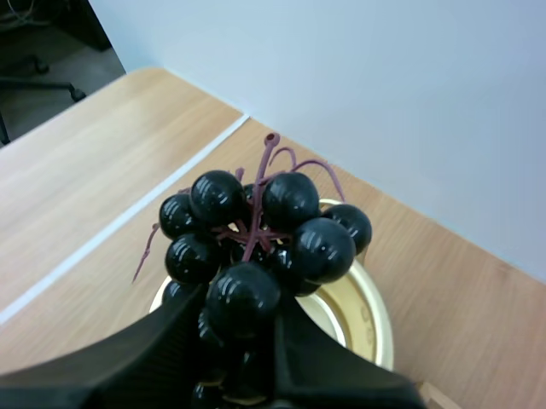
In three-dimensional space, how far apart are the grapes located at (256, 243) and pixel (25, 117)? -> 1861 mm
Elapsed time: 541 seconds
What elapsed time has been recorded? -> 541 seconds
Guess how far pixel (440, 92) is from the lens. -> 241 mm
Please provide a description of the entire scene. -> A dark gripper is positioned at a bunch of glossy black grapes with purplish stems, with a pale yellow round dish behind it. The dish rests on a light wood-grain surface marked by a white line, beside a plain pale panel. In the upper left corner, part of a dark wheeled chair base is visible on a grey floor.
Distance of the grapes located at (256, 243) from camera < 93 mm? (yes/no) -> No
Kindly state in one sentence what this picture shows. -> The picture shows a gripper at a bunch of shiny dark grapes above a pale yellow dish on a wooden tabletop.
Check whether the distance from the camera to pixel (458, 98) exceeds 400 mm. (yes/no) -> No
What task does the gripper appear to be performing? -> The gripper appears to be picking up or placing a bunch of dark grapes at a pale yellow dish.
